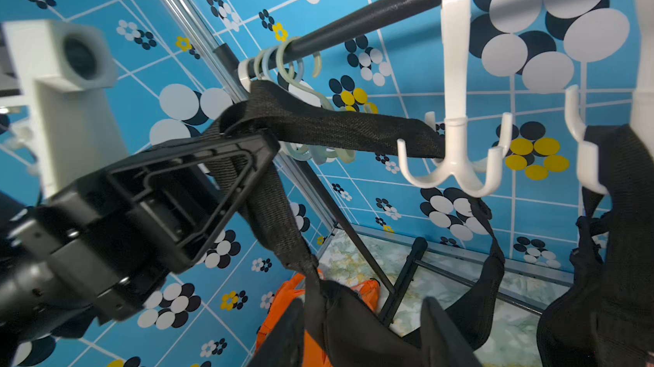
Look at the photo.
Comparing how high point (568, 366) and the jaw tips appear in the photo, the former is lower.
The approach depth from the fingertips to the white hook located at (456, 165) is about 8cm.
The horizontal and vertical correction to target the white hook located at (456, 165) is 6cm right and 2cm up.
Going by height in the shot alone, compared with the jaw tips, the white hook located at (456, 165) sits higher.
